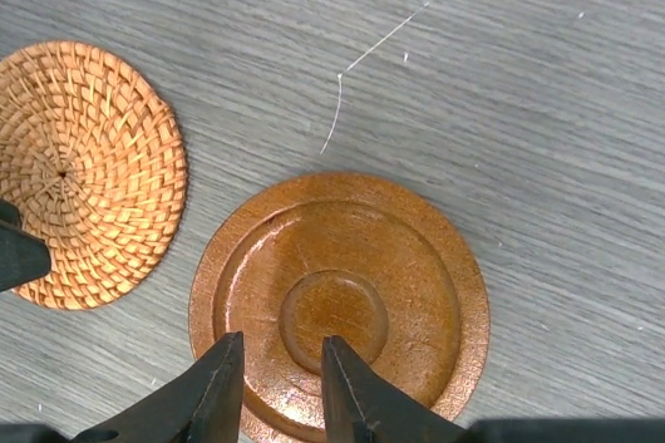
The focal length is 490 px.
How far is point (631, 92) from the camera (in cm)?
16.0
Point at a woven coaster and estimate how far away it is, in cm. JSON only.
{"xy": [64, 133], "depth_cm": 19.6}
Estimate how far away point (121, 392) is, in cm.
21.1
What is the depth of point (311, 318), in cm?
18.4
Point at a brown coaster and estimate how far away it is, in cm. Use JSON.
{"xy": [343, 254], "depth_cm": 17.7}
